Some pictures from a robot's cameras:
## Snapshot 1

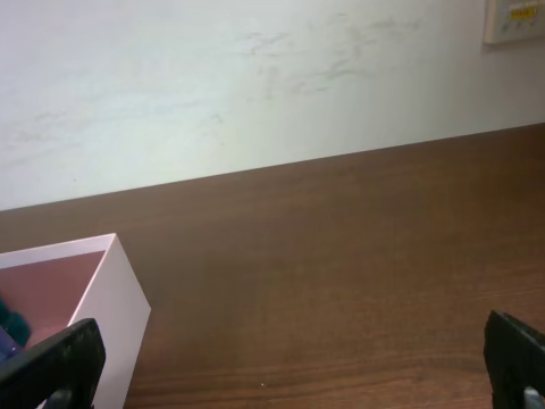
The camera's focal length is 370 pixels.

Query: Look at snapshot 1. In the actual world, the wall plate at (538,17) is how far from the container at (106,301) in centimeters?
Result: About 66.1 centimetres.
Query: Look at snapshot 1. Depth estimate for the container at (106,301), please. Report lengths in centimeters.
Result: About 27.6 centimetres.
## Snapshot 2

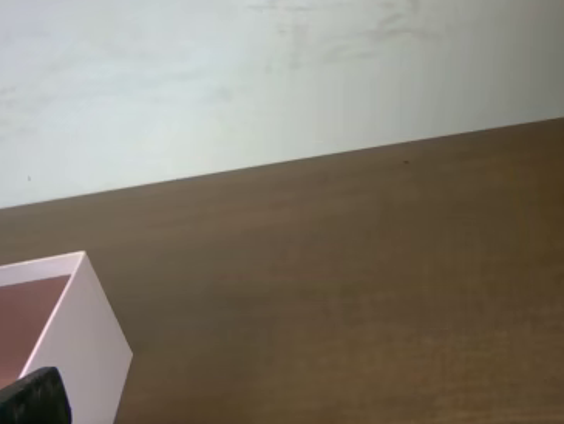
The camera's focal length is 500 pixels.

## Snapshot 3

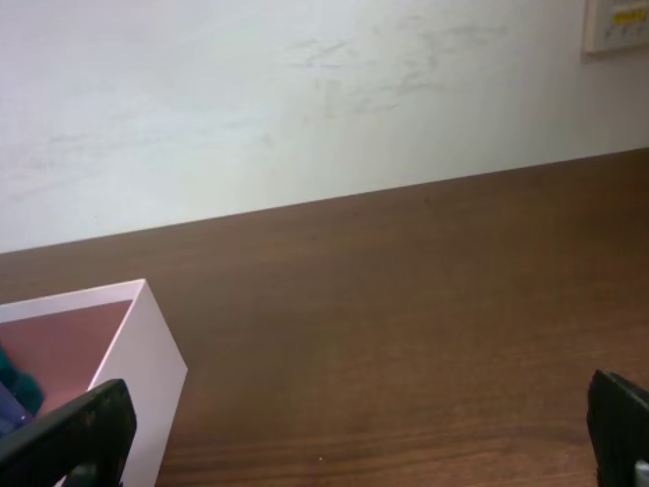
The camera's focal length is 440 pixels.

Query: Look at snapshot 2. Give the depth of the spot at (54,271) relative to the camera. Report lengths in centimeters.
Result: About 32.8 centimetres.
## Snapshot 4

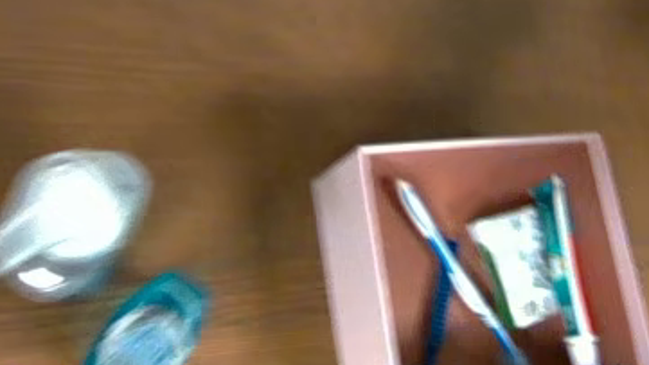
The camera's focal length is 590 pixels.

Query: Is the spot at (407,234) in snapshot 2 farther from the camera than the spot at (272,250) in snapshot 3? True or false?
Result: False.
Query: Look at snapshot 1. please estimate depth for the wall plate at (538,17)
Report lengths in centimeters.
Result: About 52.0 centimetres.
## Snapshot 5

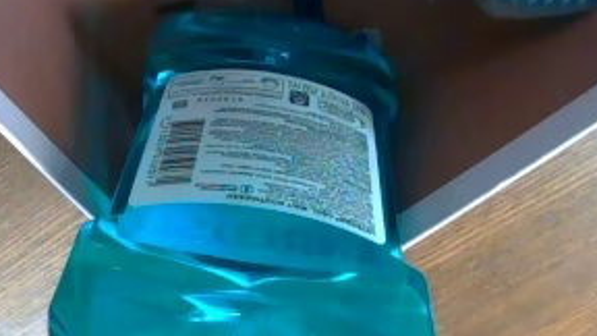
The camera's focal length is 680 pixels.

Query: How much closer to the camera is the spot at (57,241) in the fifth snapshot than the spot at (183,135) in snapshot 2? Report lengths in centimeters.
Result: 35.5 centimetres.
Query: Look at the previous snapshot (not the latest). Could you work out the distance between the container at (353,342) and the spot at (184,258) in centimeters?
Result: About 12.9 centimetres.
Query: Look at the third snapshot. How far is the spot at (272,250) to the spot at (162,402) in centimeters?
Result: About 24.3 centimetres.
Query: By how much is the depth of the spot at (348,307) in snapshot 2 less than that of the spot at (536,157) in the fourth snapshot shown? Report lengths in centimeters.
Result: 8.3 centimetres.
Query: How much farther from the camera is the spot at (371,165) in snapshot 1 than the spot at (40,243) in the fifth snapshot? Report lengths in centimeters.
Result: 30.1 centimetres.
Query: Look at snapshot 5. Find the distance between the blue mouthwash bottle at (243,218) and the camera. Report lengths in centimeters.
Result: About 13.6 centimetres.
